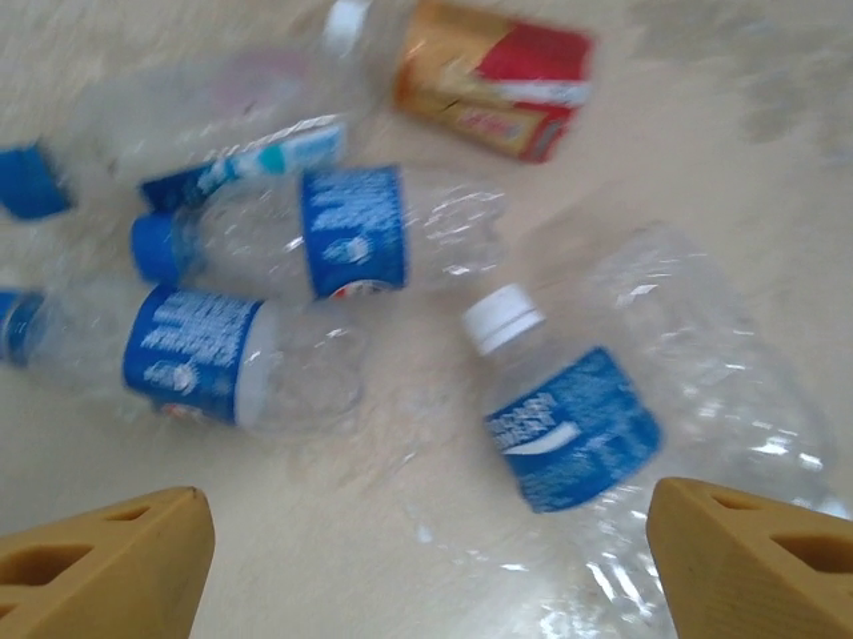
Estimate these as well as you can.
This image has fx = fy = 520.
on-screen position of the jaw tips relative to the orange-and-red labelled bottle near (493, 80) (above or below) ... below
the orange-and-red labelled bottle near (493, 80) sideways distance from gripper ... 0.03 m right
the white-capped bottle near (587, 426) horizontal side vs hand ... right
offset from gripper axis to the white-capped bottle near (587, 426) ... 0.06 m right, 0.05 m down
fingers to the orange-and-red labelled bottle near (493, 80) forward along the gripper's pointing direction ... 0.20 m
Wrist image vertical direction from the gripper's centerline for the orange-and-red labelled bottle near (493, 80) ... up
